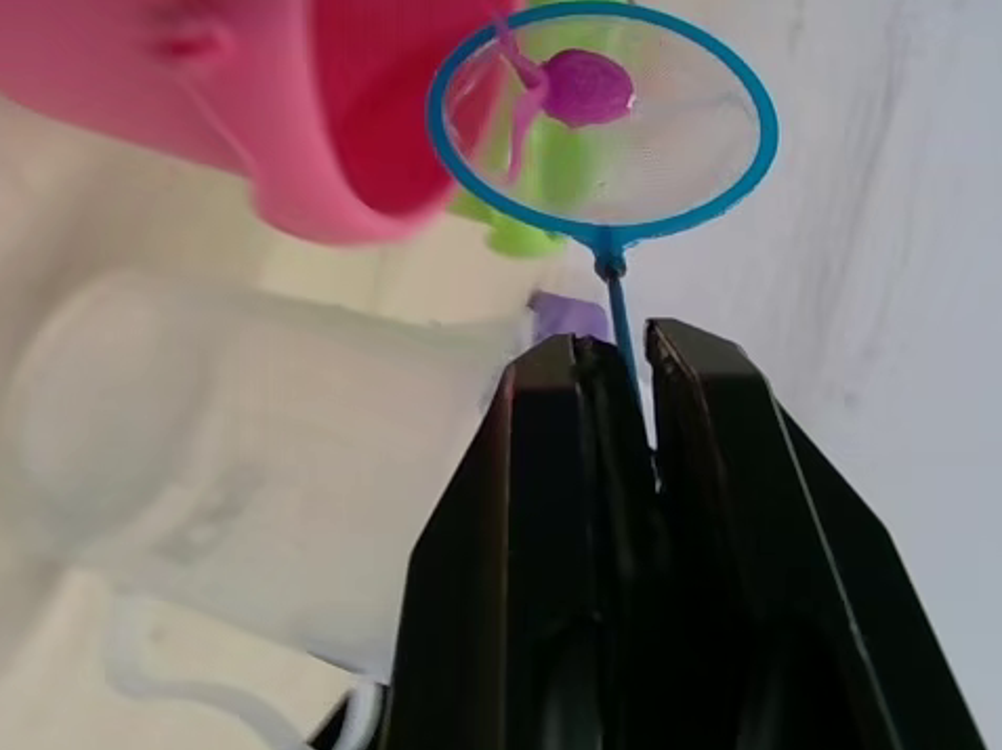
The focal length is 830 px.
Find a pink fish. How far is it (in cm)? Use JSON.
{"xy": [580, 85], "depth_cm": 18.5}
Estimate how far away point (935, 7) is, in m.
0.72
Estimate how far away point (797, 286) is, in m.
0.76
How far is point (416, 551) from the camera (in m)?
0.06
